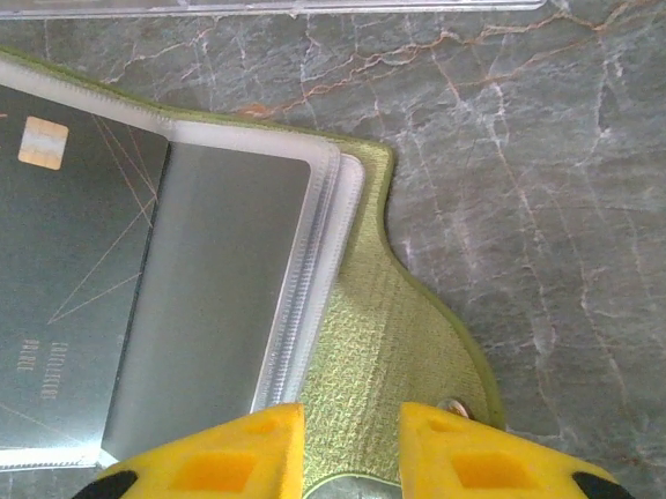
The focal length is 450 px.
the spot at (161,213) to the spot at (239,86) dist (cm): 4.3
the spot at (541,378) camera depth (cm): 9.4
distance between the spot at (502,20) and the spot at (4,1) (cm): 17.4
closest to lens, the spot at (4,1) or the spot at (246,53): spot at (246,53)
the spot at (541,378) → the spot at (322,385) length (cm): 5.1
the spot at (161,213) depth (from camera) (cm): 13.4
depth at the spot at (322,385) (cm): 11.1
